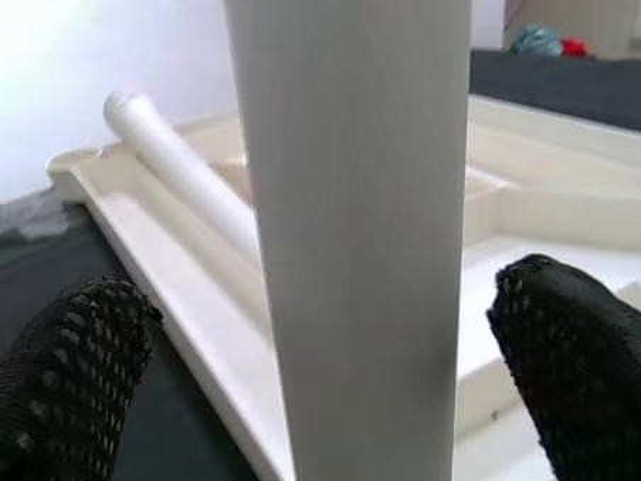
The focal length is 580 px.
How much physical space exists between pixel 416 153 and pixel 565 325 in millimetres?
31

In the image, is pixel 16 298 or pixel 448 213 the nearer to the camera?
pixel 448 213

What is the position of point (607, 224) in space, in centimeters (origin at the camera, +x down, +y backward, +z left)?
(-0.8, -31.9, -15.2)

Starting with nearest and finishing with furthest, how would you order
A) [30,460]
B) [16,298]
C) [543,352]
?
[30,460]
[543,352]
[16,298]

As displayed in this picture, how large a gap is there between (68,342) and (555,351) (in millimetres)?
66

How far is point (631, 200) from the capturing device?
310mm

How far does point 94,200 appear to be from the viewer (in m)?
0.433

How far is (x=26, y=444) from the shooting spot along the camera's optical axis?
0.188 feet

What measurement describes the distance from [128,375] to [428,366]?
0.049 metres

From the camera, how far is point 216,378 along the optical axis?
22.2cm

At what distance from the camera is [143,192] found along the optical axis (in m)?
0.447

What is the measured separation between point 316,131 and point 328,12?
1.5 centimetres

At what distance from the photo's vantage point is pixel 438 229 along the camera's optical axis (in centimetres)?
9.1

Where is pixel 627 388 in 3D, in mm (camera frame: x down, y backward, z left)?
(17, -68, -35)

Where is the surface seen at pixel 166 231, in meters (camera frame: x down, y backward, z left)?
(-0.006, -0.387, 0.106)

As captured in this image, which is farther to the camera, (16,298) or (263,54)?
(16,298)

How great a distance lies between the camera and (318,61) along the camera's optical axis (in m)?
0.077

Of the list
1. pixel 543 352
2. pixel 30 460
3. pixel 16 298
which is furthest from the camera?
pixel 16 298

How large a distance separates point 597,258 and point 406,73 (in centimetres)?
27.4

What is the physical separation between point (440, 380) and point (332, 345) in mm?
24

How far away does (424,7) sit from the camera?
0.077m

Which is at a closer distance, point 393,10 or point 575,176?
point 393,10

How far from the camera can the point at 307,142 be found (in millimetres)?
77
